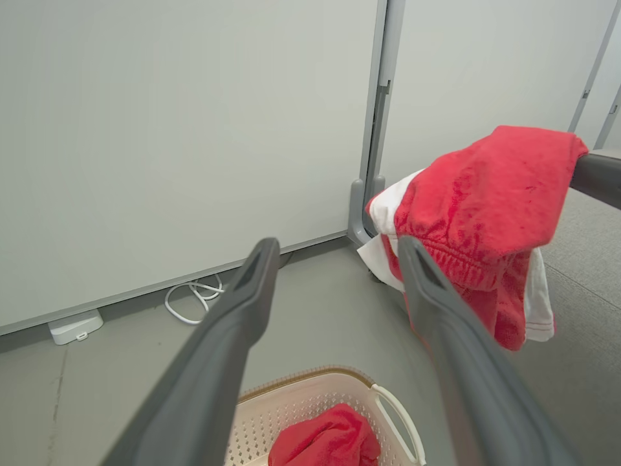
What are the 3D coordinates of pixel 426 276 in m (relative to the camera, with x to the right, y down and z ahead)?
(0.031, 0.011, 0.081)

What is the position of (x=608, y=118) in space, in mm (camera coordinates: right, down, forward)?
(1171, -451, 1071)

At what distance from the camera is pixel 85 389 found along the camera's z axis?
2.058 feet

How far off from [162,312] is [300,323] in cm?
32.9

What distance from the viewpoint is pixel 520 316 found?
0.210 meters

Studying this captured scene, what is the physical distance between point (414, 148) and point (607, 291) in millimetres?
661

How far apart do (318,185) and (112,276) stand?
501 millimetres

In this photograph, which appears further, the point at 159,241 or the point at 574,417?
the point at 159,241

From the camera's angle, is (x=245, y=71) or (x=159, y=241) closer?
(x=245, y=71)

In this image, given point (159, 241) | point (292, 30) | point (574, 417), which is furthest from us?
point (159, 241)

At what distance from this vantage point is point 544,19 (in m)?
0.852

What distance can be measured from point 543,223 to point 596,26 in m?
1.429

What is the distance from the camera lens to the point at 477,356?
5.9 centimetres

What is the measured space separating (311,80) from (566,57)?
0.990 meters

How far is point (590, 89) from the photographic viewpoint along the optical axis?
110.2cm

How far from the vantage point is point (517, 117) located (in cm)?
102.4

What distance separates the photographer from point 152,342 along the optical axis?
2.361 feet

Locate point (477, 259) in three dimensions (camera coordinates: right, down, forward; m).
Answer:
(0.079, 0.013, 0.141)

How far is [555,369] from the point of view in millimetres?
378

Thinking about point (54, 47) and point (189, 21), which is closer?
point (54, 47)

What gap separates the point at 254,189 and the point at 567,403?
0.682 metres

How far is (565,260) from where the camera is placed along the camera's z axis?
15.16 inches

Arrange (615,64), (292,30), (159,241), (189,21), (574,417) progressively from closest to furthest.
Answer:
(574,417) < (189,21) < (292,30) < (159,241) < (615,64)
